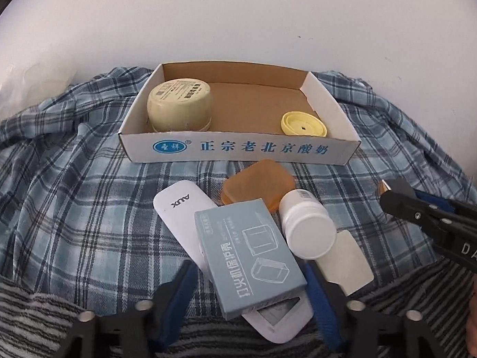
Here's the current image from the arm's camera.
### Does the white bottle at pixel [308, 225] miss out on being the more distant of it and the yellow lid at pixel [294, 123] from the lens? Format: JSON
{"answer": "yes"}

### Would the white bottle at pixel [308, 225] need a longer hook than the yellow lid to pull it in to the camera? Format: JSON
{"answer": "no"}

